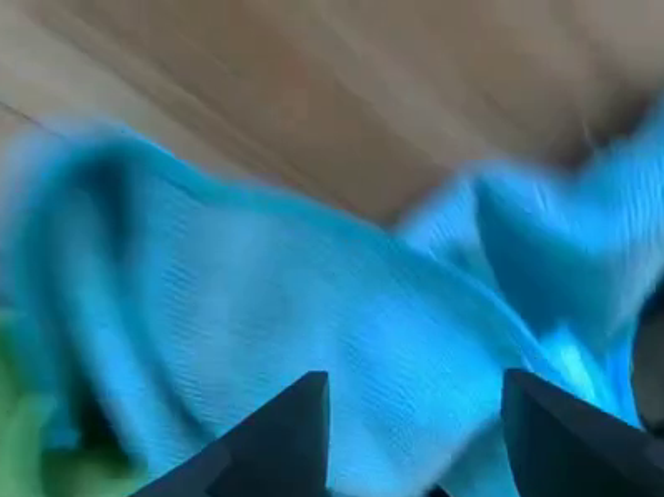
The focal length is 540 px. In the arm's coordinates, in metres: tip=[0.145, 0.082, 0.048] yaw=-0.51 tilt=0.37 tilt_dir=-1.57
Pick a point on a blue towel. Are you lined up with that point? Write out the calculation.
Blue towel: at (327, 316)
Going straight down, the gripper lands at: (363, 229)
Gap right in the picture ≈ -0.014 m
Gap up in the picture ≈ -0.009 m
Picture right, in the arm's axes = (cos(yaw), sin(yaw)) = (cos(-0.51), sin(-0.51)) = (0.873, -0.488)
Picture up, in the arm's axes = (-sin(yaw), cos(yaw)) = (0.488, 0.873)
Move = gap right * picture right + gap up * picture up = -0.014 * (0.873, -0.488) + (-0.009) * (0.488, 0.873) = (-0.017, -0.001) m
New position = tip + move = (0.145, 0.082) + (-0.017, -0.001) = (0.128, 0.081) m
Length of the move = sqrt((-0.017)^2 + (-0.001)^2) = 0.017 m
Lined up (within 0.02 m)? 0.017 < 0.02, so yes
